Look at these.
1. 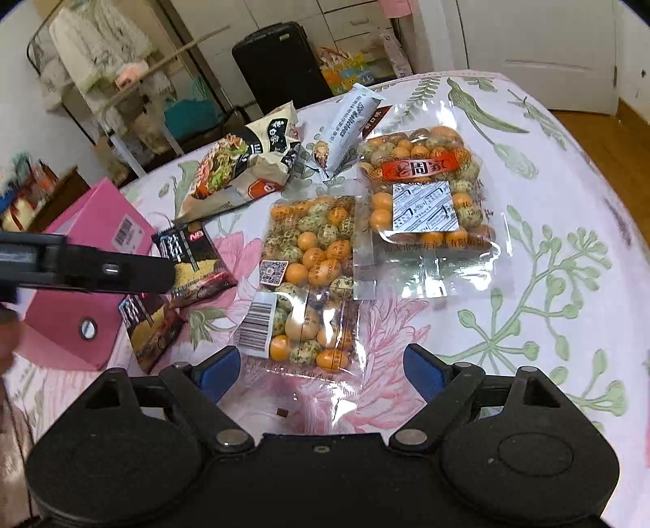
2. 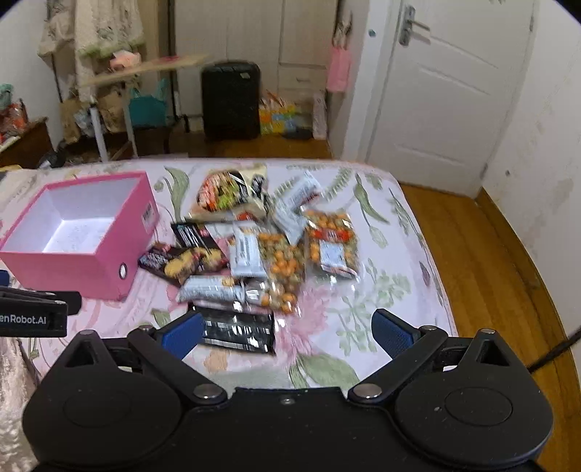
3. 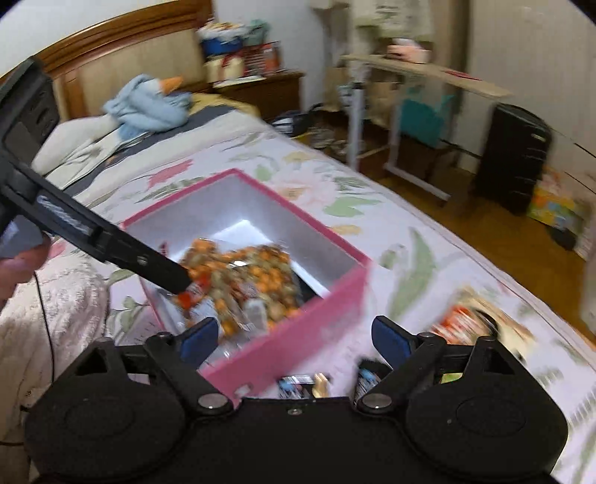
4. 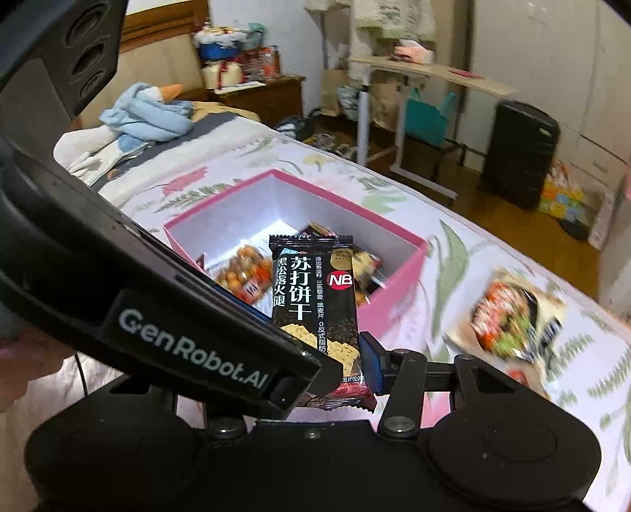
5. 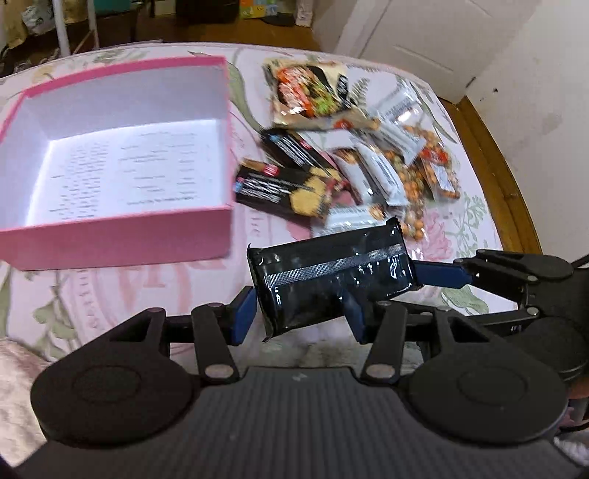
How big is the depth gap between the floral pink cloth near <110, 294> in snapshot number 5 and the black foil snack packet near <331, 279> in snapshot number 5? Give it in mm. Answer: Roughly 62 mm farther from the camera.
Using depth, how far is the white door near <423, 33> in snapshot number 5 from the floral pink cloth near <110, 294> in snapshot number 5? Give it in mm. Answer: It comes to 1616 mm.
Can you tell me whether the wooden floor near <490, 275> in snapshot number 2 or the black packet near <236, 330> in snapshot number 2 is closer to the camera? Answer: I'd say the black packet.
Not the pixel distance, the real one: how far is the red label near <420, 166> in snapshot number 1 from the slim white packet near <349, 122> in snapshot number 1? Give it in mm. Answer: My estimate is 92 mm.
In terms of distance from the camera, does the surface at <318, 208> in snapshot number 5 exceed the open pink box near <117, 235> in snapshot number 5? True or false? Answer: true
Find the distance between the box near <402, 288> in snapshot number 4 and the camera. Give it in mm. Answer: Around 308 mm.
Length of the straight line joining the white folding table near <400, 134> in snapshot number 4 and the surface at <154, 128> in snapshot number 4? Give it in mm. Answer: Approximately 1084 mm.
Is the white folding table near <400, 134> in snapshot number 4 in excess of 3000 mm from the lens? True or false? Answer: false
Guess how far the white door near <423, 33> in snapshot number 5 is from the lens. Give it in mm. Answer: Maybe 1061 mm.
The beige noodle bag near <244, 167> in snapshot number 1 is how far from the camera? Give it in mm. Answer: I'd say 277 mm.
